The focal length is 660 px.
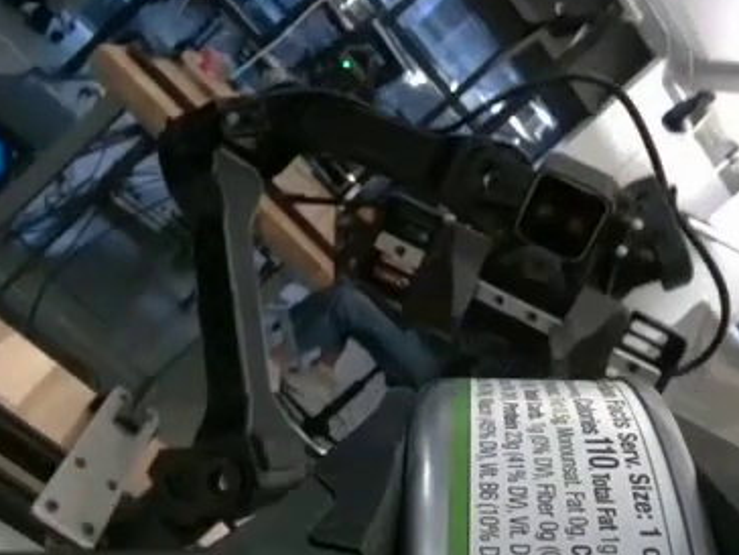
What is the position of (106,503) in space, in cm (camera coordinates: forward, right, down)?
(52.5, -20.0, 17.4)

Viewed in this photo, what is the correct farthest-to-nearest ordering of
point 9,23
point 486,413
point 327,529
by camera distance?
1. point 9,23
2. point 486,413
3. point 327,529

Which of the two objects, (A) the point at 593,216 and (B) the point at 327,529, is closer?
(B) the point at 327,529

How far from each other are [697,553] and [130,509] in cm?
53.5

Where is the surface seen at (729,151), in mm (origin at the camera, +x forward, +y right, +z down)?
(4115, 2387, -842)

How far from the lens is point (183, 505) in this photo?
498 millimetres

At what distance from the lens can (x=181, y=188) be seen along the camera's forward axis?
558 millimetres

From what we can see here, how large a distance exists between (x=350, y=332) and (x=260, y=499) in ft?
6.437

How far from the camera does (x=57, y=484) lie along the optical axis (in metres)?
0.508

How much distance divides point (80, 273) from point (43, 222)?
0.204m

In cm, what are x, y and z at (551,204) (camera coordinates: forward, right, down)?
(36.3, 10.3, -4.1)

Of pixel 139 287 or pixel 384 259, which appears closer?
pixel 384 259

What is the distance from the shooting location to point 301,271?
68.30 inches

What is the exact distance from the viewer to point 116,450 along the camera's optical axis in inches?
22.69

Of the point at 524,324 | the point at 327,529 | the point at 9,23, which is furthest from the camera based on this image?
the point at 9,23

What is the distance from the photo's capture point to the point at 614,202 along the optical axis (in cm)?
35.6

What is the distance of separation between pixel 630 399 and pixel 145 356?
7.685ft

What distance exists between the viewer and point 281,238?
1.709m

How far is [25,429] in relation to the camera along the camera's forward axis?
0.532 m

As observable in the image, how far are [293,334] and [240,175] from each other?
2011 mm

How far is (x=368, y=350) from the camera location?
8.098 ft

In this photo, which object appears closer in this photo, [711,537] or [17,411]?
[711,537]

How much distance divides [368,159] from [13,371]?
35.8 centimetres
